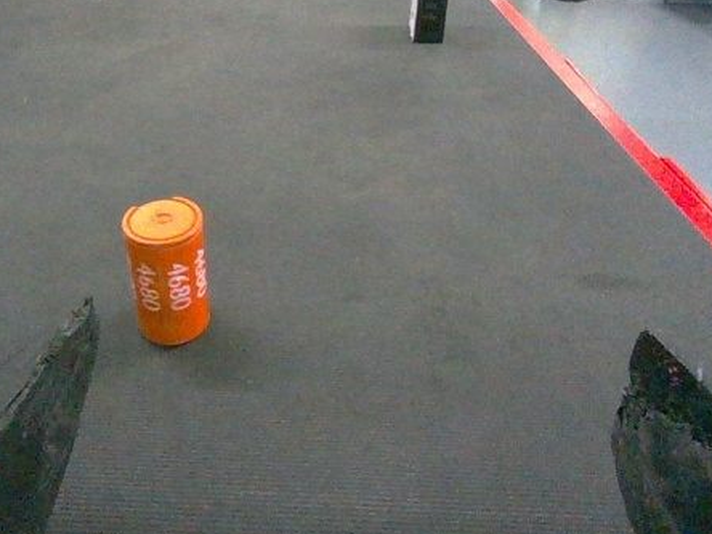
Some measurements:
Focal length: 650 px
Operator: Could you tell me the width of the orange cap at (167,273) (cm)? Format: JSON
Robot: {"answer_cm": 4.2}
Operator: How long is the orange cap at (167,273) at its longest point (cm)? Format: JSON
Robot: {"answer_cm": 8.9}
